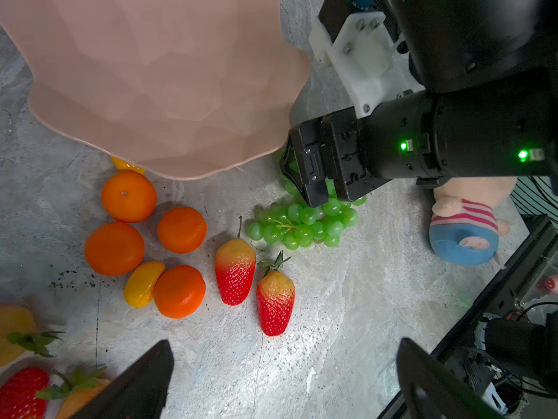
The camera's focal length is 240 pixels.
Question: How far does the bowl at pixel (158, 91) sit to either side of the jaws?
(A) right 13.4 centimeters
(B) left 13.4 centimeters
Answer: B

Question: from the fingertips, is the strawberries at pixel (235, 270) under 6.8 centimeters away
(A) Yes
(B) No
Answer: B

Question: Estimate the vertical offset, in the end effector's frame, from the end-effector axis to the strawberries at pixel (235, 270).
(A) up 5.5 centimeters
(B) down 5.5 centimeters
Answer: B

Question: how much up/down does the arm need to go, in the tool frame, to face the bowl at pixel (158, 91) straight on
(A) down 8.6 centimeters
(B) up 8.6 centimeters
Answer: B

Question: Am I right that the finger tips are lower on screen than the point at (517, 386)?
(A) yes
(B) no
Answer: B

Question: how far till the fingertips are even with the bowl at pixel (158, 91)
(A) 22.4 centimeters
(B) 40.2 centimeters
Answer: A

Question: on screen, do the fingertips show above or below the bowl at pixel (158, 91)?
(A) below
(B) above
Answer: A

